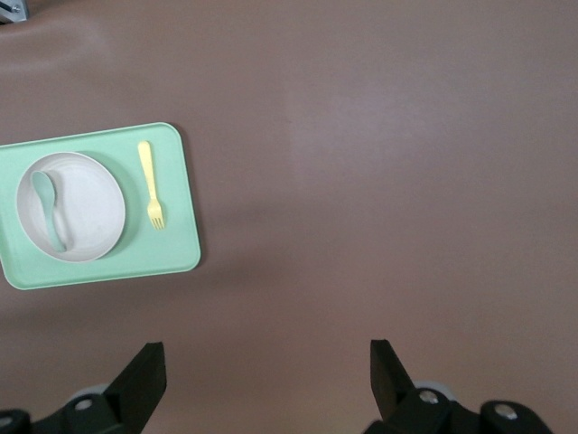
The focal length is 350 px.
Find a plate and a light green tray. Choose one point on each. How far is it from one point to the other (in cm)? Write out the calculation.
Plate: at (88, 207), depth ≈ 63.1 cm
Light green tray: at (145, 250), depth ≈ 64.2 cm
Difference across the image ≈ 12.8 cm
Depth difference = 64.2 - 63.1 = 1.1 cm
Total distance = √(difference across the image² + depth difference²) = √(12.8² + 1.1²) = 12.8 cm
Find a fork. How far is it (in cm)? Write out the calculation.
Location: (155, 212)
Opposite edges: (141, 141), (158, 229)
Size in the image = √((158 - 141)² + (229 - 141)²) = 90 px
Real size ≈ 15.7 cm
Distance = focal length · real size / size in the image = 350 · 15.7 / 90 = 61.1 cm
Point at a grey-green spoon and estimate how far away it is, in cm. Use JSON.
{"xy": [42, 184], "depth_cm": 61.6}
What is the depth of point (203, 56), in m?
0.583
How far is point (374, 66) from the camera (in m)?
0.572
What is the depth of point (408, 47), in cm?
56.5
